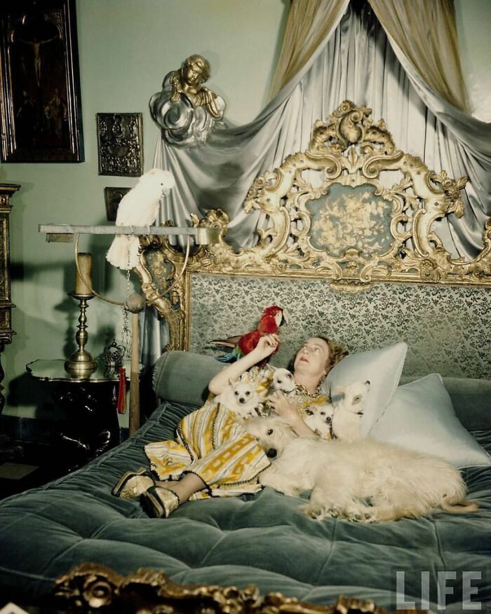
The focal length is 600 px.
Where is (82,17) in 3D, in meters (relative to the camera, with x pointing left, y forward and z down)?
(0.94, 3.49, -1.68)

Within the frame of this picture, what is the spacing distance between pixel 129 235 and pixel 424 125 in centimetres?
159

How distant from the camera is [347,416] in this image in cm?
240

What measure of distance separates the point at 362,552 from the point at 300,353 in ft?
3.96

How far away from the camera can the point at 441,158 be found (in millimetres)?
3068

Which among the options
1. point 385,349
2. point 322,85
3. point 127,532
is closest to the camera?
point 127,532

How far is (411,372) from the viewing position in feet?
10.1

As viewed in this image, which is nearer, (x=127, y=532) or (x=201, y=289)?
(x=127, y=532)

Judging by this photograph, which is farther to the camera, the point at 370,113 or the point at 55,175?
the point at 55,175

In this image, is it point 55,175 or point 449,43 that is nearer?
point 449,43

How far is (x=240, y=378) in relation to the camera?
2.62 m

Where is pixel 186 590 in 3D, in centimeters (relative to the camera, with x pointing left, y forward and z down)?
(13, 136, 64)

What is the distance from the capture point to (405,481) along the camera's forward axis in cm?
201

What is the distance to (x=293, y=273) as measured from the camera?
320cm

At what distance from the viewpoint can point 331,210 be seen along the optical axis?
3168mm

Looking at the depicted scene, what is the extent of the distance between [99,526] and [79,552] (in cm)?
18

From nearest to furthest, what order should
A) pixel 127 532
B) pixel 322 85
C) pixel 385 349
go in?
pixel 127 532 → pixel 385 349 → pixel 322 85

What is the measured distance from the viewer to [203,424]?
237 cm

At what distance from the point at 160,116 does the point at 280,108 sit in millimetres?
685

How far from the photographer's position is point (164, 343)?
347 cm

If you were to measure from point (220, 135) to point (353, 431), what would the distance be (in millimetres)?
1733

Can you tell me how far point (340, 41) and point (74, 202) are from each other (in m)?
1.78

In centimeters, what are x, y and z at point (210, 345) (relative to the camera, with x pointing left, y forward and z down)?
(19, 328, 21)
